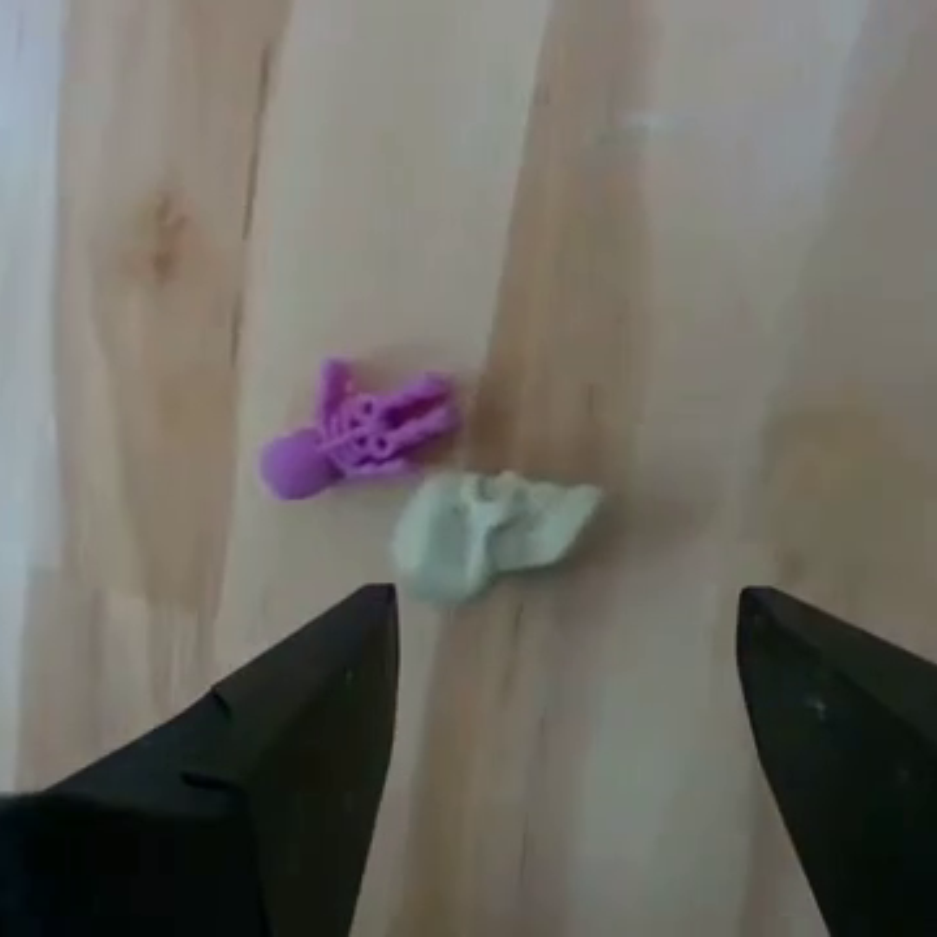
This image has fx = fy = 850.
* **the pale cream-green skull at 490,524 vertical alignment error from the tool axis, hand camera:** Up: 0.2 cm.
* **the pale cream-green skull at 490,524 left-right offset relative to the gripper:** Left: 1.1 cm.
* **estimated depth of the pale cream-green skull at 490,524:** 13.4 cm.
